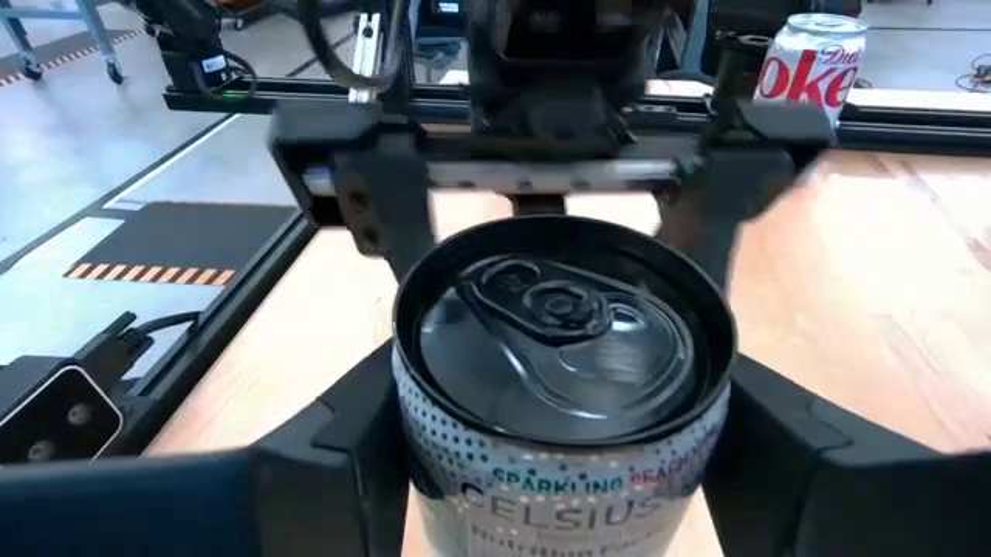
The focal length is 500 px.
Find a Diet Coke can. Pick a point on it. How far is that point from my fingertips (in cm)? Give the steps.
Where the fingertips would meet: at (542, 362), depth ≈ 10.9 cm
Diet Coke can: at (810, 67), depth ≈ 37.2 cm
Ahead = object depth - fingertip depth = 37.2 - 10.9 = 26.3 cm
Right of the fingertips ≈ 22.7 cm
Down from the fingertips ≈ -17.5 cm
Total distance = √(ahead² + right² + down²) = √(26.3² + 22.7² + (-17.5)²) = 38.9 cm
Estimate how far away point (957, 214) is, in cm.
39.3
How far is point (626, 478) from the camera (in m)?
0.067
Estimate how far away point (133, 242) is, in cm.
180.4
